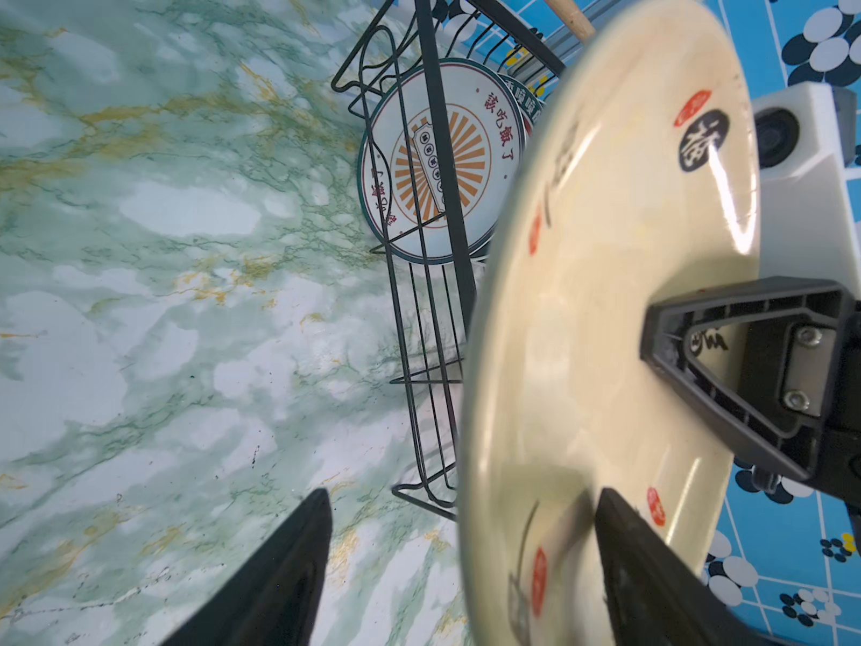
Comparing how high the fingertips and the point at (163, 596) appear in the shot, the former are higher.
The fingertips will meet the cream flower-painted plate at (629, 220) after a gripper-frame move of 1.7 inches right, 2.5 inches up and 1.1 inches forward.
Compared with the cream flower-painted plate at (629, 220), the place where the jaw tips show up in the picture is lower.
